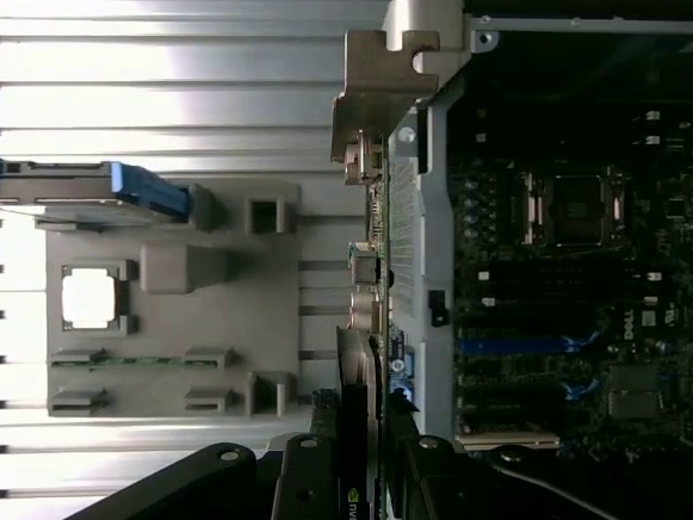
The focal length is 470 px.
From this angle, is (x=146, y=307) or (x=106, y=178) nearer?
(x=106, y=178)

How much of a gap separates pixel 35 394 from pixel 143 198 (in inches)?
9.90

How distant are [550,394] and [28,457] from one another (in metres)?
0.462

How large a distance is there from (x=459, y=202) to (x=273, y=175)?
0.533 ft

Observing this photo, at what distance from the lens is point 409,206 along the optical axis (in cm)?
28.5

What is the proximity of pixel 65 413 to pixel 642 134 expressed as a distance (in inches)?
21.17

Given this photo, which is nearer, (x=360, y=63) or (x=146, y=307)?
(x=360, y=63)

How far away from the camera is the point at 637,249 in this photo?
0.409 m

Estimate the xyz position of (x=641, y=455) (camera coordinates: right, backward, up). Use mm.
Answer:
(258, -409, -171)

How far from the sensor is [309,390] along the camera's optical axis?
16.24 inches

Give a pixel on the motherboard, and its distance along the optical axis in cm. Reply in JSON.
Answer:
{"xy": [577, 295], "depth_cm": 40.4}

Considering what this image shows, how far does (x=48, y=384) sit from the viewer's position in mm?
399

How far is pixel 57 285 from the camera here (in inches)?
15.68

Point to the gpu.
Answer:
(367,319)

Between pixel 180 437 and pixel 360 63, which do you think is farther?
pixel 180 437

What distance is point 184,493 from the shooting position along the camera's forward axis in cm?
8.4

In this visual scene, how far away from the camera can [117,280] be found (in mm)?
388

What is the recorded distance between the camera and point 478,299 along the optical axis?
1.311ft

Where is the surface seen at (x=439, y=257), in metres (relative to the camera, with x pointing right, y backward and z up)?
(0.049, -0.250, 0.002)
